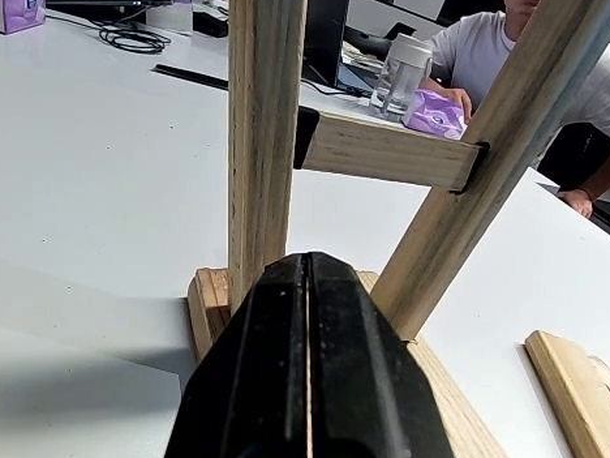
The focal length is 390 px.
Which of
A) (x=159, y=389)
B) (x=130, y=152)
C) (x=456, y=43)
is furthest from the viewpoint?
(x=456, y=43)

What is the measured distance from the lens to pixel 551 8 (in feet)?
0.607

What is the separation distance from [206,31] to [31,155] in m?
0.737

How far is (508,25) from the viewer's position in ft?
3.542

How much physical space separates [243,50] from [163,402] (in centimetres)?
15.0

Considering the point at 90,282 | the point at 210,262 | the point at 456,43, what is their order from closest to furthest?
the point at 90,282 < the point at 210,262 < the point at 456,43

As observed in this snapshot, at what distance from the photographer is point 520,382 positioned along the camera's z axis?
27.4cm

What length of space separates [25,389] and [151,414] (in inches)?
2.09

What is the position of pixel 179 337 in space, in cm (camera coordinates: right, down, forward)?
(-6.7, 5.7, 20.6)

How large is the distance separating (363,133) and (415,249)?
0.276ft

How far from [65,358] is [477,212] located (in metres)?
0.211

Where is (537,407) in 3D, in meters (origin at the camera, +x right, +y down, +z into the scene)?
(0.151, 0.117, 0.259)

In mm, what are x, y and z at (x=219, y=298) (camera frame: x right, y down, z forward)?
(-46, 37, 210)

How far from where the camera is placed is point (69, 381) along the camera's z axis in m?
0.170

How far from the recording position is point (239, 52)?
0.450 ft

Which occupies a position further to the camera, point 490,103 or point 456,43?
point 456,43

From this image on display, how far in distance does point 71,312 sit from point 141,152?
20.7cm

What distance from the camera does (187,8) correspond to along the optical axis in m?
0.813

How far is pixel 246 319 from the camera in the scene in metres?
0.072

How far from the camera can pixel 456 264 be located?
0.715 feet

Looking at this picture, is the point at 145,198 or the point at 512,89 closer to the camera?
the point at 512,89

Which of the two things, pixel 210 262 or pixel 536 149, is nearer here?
pixel 536 149

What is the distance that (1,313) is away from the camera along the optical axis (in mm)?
186
